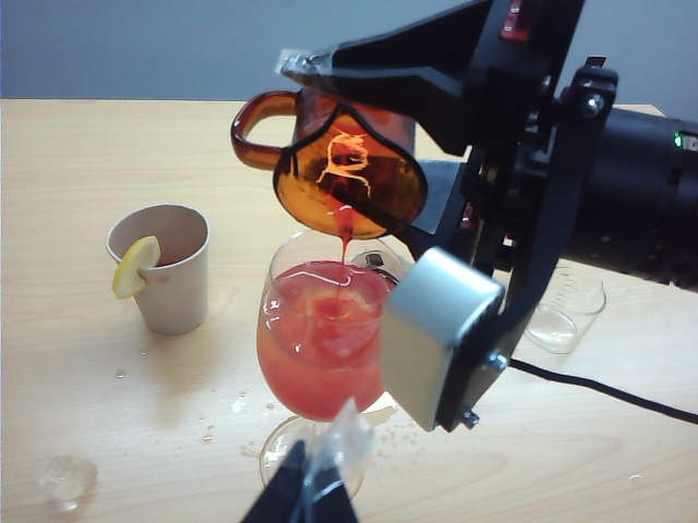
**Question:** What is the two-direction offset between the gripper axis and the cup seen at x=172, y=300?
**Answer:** left: 5.5 inches, down: 5.4 inches

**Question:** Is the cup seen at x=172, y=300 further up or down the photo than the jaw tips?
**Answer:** up

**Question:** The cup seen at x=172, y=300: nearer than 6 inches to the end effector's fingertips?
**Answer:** no

